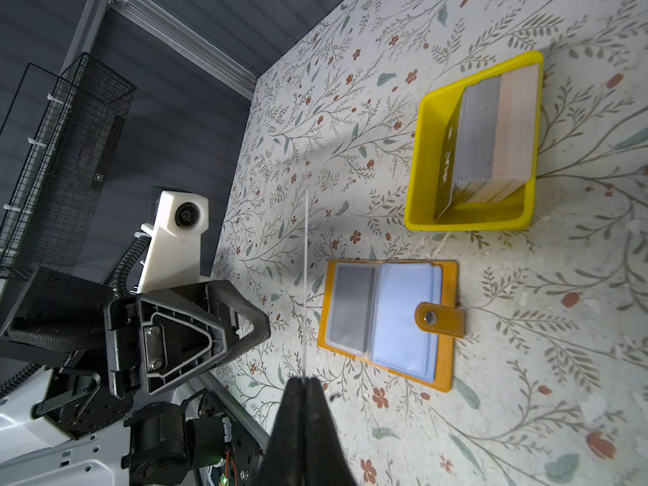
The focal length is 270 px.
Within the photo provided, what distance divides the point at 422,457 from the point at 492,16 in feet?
1.317

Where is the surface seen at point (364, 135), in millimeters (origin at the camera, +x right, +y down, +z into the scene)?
(56, -142, 384)

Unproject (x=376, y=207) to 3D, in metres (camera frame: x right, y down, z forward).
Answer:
(0.064, -0.042, 0.340)

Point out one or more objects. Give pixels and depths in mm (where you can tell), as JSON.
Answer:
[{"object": "credit card", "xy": [304, 273], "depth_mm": 409}, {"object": "yellow tray", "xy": [473, 223]}, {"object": "card holder", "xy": [393, 320], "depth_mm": 277}]

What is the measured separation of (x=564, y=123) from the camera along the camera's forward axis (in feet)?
0.734

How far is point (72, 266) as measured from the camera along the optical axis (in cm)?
53.1

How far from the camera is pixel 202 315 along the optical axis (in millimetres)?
169

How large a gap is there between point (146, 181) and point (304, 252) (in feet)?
1.552

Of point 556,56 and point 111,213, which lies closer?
point 556,56

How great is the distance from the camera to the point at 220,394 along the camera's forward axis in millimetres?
510

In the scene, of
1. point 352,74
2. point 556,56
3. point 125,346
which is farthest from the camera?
point 352,74

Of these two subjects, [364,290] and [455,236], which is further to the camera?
[364,290]

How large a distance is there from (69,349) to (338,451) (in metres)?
0.260

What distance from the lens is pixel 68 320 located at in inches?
8.27

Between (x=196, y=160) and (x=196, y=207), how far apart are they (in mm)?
579

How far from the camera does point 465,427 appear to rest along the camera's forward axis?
22.4 cm

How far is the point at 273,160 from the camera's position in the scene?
0.569 metres

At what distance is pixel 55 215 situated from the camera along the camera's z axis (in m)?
0.506
